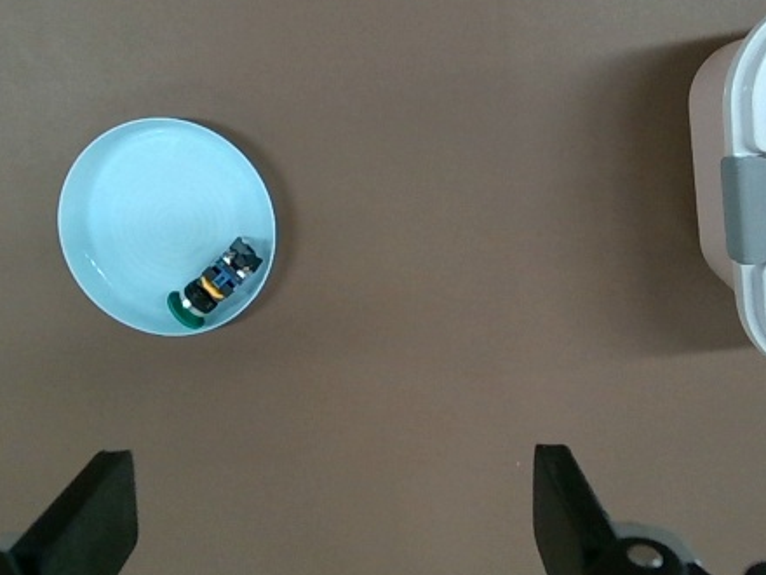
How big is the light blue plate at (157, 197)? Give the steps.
Actual size ≈ 18.6 cm
Edges: (87, 147), (246, 306)
Size in pixels = sqrt((246 - 87)^2 + (306 - 147)^2) = 225 px
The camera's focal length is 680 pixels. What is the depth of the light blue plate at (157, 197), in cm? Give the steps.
Distance = focal length * actual size / size in pixels = 680 * 18.6 / 225 = 56.2 cm
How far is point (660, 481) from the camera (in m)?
0.587
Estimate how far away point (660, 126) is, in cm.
53.5
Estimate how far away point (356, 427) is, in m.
0.597
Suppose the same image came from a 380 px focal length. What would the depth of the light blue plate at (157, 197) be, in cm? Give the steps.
Distance = focal length * actual size / size in pixels = 380 * 18.6 / 225 = 31.4 cm
